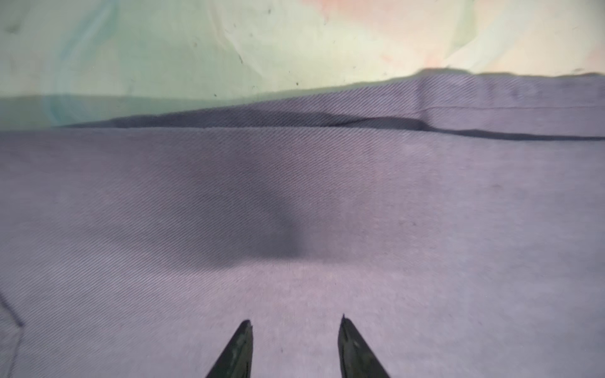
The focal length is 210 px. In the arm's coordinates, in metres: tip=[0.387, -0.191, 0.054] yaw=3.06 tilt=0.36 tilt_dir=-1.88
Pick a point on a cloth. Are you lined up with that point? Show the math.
Cloth: pixel (286, 214)
Where the gripper would land: (292, 279)
Error right in the image ≈ -0.003 m
Error up in the image ≈ 0.038 m
Image right, in the arm's axes = (cos(yaw), sin(yaw)) = (cos(3.06), sin(3.06)) = (-0.997, 0.082)
Image up, in the arm's axes = (-sin(yaw), cos(yaw)) = (-0.082, -0.997)
Move = error right * image right + error up * image up = -0.003 * (-0.997, 0.082) + 0.038 * (-0.082, -0.997) = (0.000, -0.038) m
Goal = tip + move = (0.387, -0.191) + (0.000, -0.038) = (0.387, -0.229) m
Length of the move = sqrt(0.000^2 + (-0.038)^2) = 0.038 m
Lined up (within 0.02 m)? 0.038 >= 0.02, so no
